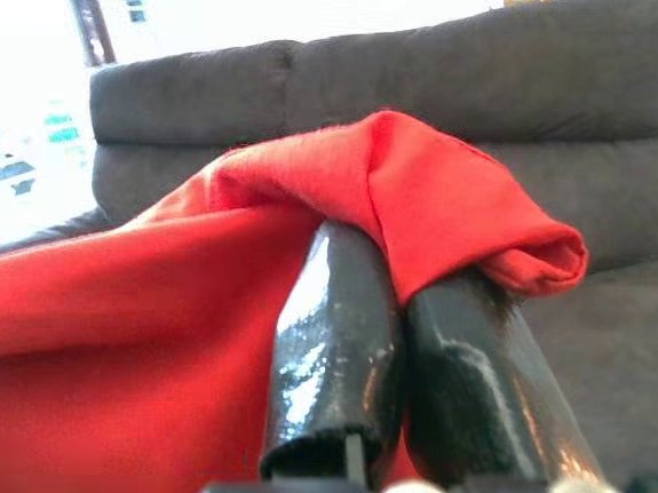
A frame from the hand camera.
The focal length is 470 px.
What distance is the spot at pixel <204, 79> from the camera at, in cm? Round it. 97 centimeters
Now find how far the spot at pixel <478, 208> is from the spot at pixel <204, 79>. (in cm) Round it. 101 centimeters
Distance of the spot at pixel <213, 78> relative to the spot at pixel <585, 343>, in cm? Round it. 83 centimeters
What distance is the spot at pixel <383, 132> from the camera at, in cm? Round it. 8 centimeters
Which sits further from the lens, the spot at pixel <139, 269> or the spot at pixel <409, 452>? the spot at pixel <139, 269>
